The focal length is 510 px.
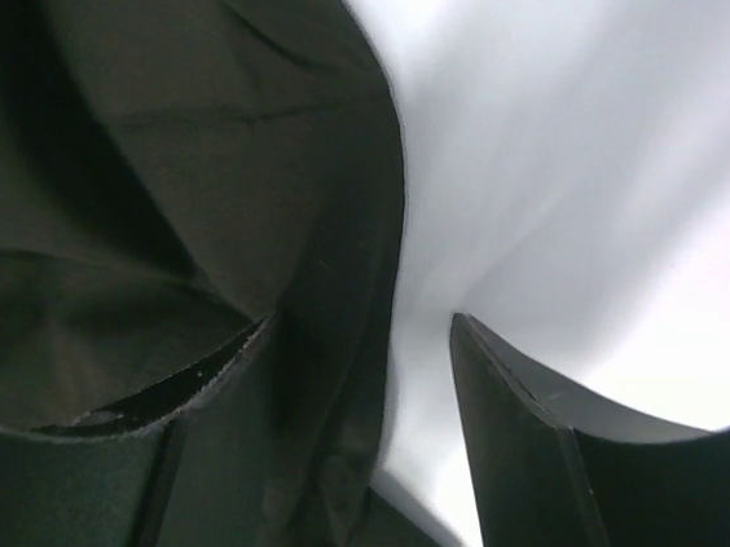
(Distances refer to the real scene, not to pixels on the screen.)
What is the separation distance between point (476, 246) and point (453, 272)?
0.036 feet

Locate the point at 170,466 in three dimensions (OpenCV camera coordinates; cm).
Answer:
(-2.6, 2.6, 6.9)

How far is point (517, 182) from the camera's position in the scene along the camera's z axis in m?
0.144

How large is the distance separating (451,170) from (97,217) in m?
0.112

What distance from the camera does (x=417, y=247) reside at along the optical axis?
157mm

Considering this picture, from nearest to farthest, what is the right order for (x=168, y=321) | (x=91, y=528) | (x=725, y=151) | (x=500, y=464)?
(x=91, y=528), (x=500, y=464), (x=725, y=151), (x=168, y=321)

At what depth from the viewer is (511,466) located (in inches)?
3.59

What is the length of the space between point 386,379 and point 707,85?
0.127 meters

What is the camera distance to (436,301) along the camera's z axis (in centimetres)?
16.2

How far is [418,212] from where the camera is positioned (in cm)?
15.3

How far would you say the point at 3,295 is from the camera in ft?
0.576

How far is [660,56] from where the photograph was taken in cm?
12.5

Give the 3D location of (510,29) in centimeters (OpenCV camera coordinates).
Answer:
(3.8, -6.4, 13.1)

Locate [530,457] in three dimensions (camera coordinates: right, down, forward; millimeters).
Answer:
(26, 29, 80)

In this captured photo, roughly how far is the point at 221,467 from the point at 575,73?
0.408 feet

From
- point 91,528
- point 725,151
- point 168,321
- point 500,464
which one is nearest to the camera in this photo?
point 91,528

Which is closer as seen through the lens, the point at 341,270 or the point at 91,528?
the point at 91,528

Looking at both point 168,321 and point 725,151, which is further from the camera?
point 168,321

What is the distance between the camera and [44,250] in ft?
0.544

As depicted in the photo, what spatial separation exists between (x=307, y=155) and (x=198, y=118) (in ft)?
0.111

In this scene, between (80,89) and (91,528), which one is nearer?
(91,528)

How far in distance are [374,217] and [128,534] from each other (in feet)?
0.368

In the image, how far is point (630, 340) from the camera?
0.497 feet
